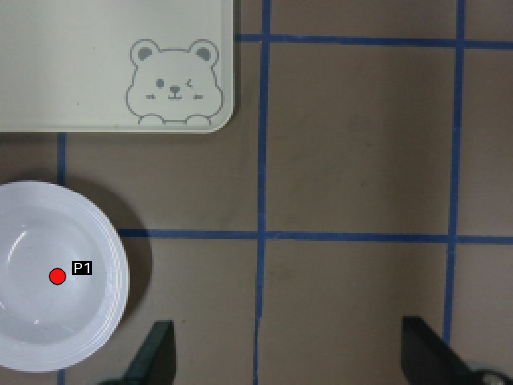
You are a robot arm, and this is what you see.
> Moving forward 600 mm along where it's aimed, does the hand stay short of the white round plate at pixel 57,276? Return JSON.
{"value": false}
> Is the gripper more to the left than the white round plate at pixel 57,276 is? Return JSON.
{"value": false}
